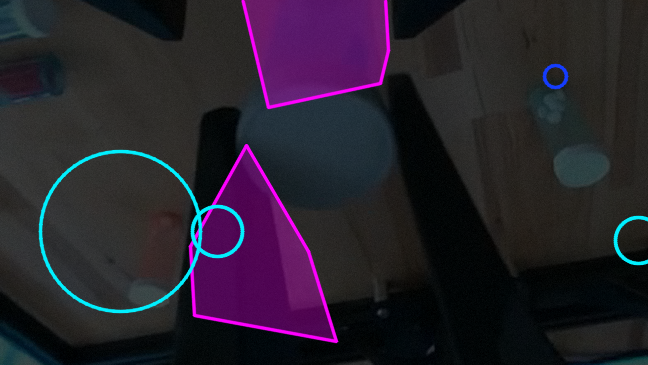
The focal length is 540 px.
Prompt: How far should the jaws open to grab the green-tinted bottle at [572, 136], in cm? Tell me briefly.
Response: 2.4 cm or so.

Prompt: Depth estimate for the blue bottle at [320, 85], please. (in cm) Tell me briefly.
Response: The depth is 8.3 cm.

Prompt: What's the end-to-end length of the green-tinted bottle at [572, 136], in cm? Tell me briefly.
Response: Roughly 6.6 cm.

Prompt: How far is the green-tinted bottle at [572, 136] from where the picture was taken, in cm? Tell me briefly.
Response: Maybe 28.2 cm.

